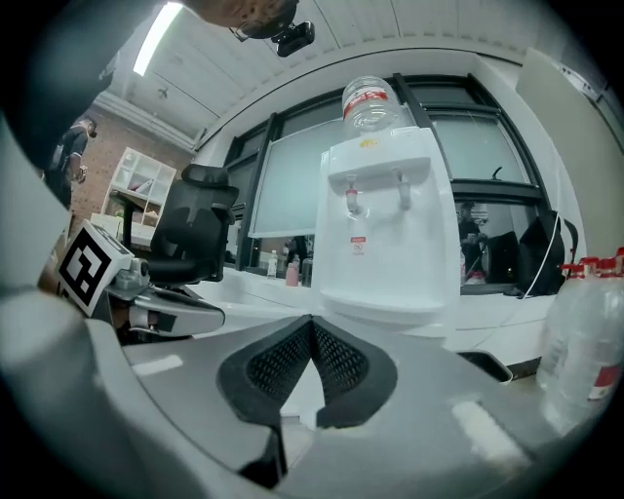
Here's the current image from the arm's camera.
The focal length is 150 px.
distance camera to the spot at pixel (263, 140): 155 cm.
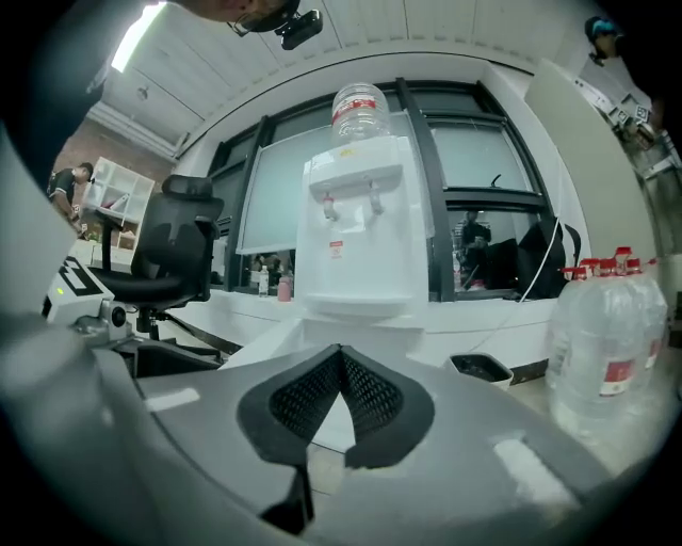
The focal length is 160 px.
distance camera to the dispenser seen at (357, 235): 36 cm.
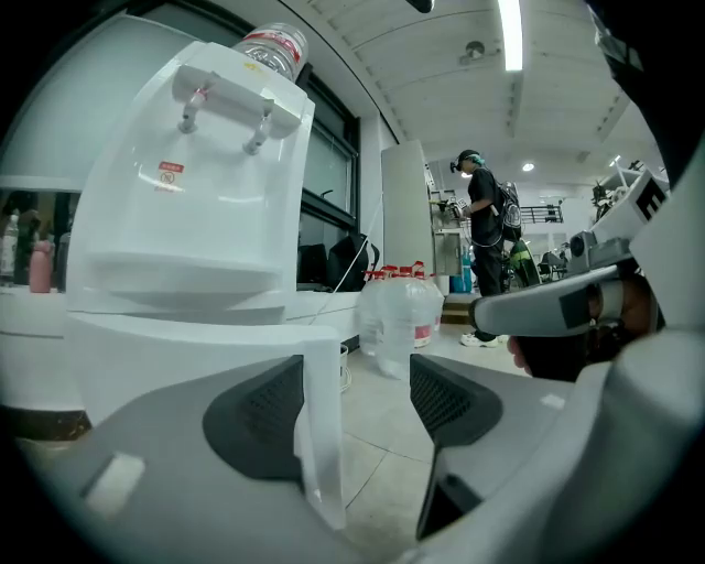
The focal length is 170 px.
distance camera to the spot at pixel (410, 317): 69 cm.
